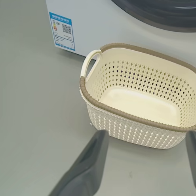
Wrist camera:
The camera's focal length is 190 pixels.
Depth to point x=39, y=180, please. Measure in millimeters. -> Roughly 449 millimeters from the viewpoint.
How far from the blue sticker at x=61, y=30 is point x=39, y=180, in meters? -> Straight line: 0.415 meters.
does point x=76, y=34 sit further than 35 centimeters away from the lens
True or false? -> true
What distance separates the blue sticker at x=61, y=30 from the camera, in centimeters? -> Close to 62.9 centimeters.
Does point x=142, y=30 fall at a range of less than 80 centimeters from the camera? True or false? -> true
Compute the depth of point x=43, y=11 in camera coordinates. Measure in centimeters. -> Estimated at 86.1 centimeters.
